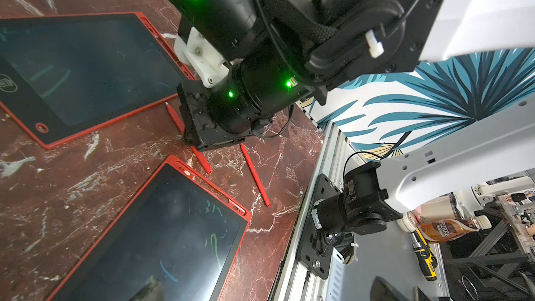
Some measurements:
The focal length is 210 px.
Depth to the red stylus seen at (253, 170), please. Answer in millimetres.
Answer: roughly 364 mm
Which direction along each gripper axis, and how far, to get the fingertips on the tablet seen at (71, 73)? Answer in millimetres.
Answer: left: 232 mm, up: 70 mm, forward: 207 mm
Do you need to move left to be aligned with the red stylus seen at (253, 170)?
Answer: yes
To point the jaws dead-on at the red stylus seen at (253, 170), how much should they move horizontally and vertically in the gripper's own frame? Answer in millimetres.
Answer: left: 22 mm, down: 81 mm
